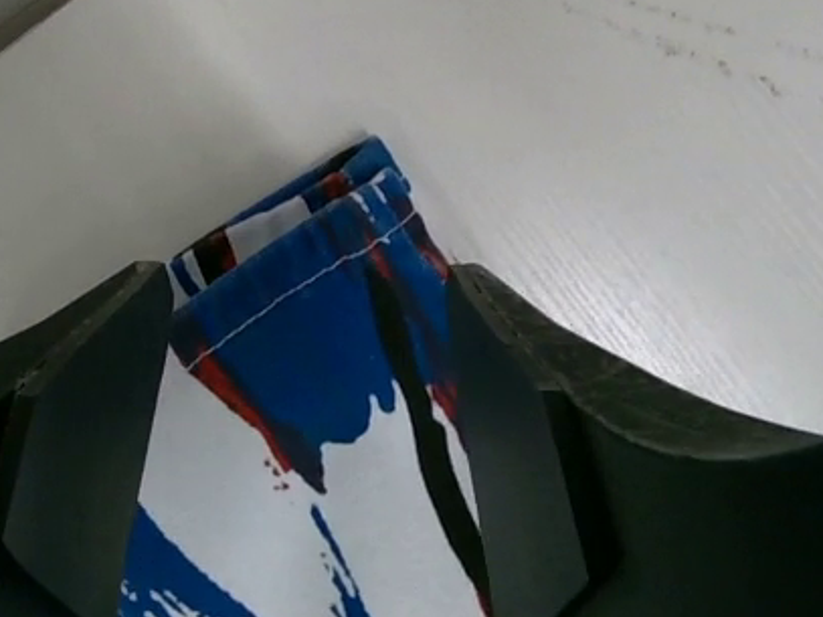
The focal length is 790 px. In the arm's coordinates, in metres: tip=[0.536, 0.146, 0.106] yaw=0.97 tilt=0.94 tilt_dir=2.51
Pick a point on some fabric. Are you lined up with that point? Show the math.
Fabric: at (308, 535)
Spot straight below the gripper: (302, 263)
Gap right in the picture ≈ 0.001 m
Gap up in the picture ≈ -0.078 m
Picture right, in the arm's axes = (cos(yaw), sin(yaw)) = (cos(0.97), sin(0.97)) = (0.565, 0.825)
Picture up, in the arm's axes = (-sin(yaw), cos(yaw)) = (-0.825, 0.565)
Move = gap right · picture right + gap up · picture up = 0.001 · (0.565, 0.825) + (-0.078) · (-0.825, 0.565) = (0.065, -0.043) m
Goal = tip + move = (0.536, 0.146) + (0.065, -0.043) = (0.601, 0.103) m
Distance to move = √(0.065² + (-0.043)²) = 0.078 m
Lined up (within 0.02 m)? 0.078 ≥ 0.02, so no
